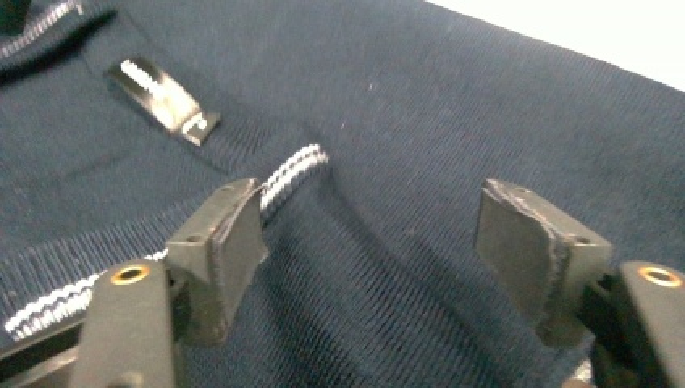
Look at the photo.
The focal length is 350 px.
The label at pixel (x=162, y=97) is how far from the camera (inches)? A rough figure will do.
6
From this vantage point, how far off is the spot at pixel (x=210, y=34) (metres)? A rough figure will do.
0.18
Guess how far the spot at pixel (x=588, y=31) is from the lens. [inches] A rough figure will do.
7
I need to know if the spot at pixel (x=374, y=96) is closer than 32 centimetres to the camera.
Yes
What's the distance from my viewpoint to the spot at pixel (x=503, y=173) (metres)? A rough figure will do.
0.13
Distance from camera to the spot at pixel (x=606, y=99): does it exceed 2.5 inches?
Yes
